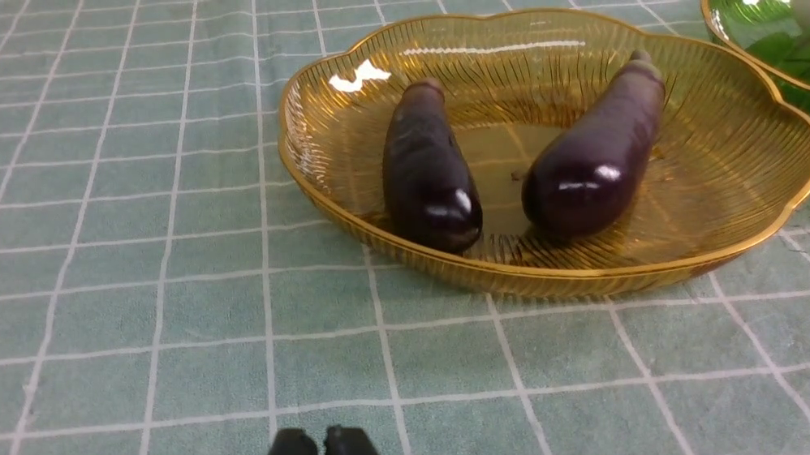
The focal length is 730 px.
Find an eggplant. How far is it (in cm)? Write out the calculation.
Location: (583, 177)
Endpoints: (574, 124), (639, 184)
Size in the image = √((639 − 574)² + (184 − 124)²) = 88 px
Actual size ≈ 3.9 cm
Distance = focal length × actual size ÷ size in the image = 730 × 3.9 ÷ 88 = 32.4 cm
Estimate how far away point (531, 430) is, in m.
0.263
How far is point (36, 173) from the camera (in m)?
0.414
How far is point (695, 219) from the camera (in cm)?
34.1
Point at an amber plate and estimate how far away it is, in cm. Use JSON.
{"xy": [526, 63], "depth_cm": 42.6}
